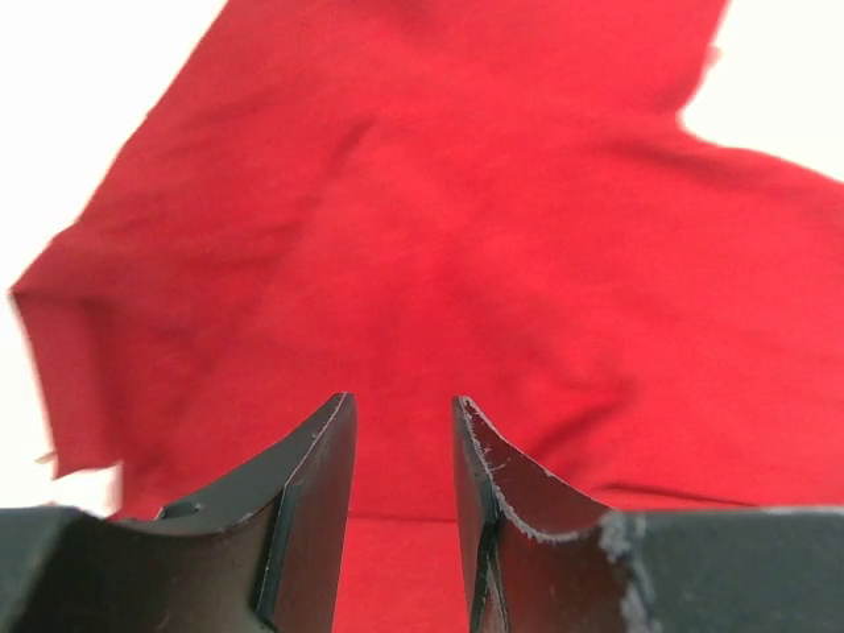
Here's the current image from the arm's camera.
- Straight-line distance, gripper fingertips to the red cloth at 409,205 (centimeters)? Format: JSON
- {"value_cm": 11.9}
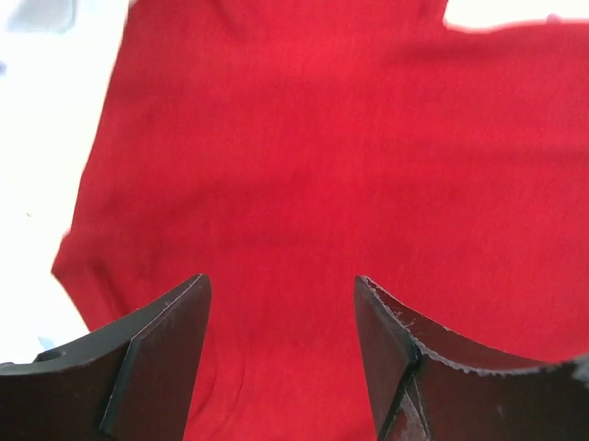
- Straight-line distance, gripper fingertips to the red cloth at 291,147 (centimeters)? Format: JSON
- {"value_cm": 12.0}
